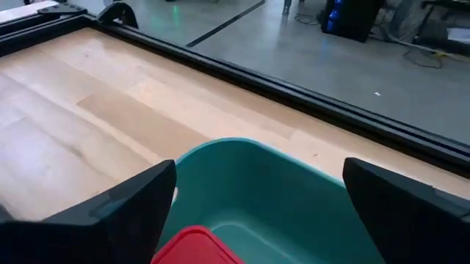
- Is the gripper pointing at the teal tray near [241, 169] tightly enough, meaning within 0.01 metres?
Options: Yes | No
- No
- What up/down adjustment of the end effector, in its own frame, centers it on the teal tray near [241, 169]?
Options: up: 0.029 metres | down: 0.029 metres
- down: 0.029 metres
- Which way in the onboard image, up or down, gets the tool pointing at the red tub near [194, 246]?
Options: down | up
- down
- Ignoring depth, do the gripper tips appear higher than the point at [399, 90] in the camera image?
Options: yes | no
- no
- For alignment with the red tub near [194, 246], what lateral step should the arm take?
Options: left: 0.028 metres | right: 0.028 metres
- left: 0.028 metres
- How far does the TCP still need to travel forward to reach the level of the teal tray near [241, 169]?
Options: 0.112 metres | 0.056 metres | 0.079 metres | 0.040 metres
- 0.056 metres
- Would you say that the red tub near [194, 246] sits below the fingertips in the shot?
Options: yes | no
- yes
